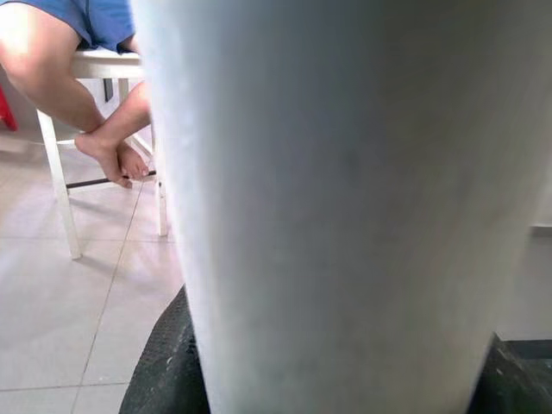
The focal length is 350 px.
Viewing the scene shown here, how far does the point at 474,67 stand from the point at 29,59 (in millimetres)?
1049

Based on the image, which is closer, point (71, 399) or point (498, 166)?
point (498, 166)

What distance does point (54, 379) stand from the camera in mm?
952

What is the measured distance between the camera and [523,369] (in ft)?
0.203

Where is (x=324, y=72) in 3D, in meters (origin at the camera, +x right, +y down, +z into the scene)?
(0.006, -0.016, 0.041)

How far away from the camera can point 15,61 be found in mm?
825

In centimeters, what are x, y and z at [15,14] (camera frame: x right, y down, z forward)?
(-61.2, -44.8, 82.1)

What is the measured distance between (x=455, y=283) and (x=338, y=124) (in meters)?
0.030

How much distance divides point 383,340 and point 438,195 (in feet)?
0.081

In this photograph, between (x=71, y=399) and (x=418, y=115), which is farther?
(x=71, y=399)

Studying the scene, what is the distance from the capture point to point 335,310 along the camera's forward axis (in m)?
0.053

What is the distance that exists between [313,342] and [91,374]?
1.146 metres

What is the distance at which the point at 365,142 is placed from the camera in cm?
4.4

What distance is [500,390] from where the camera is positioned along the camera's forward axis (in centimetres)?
6.1

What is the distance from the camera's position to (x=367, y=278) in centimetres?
5.1

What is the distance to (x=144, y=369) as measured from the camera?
0.061m

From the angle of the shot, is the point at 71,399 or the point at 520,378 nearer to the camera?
the point at 520,378

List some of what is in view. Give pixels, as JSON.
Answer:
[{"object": "tiled floor", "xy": [78, 302]}]
